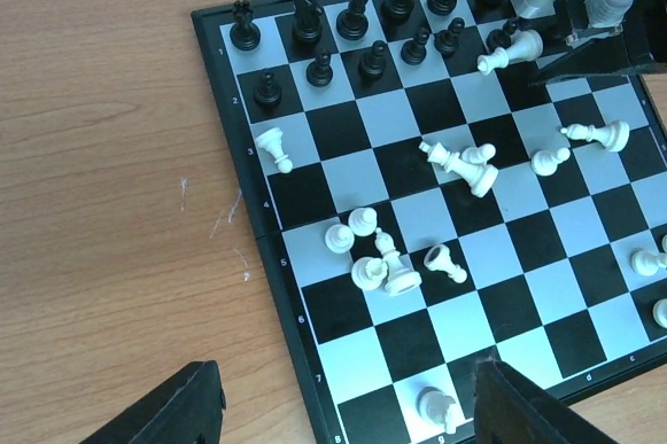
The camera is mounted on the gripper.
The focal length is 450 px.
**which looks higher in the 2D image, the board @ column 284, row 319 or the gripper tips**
The board @ column 284, row 319.

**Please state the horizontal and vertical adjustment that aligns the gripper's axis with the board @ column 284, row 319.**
Left by 1.3in, down by 2.9in.

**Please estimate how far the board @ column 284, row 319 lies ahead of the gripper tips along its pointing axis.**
4.8in.

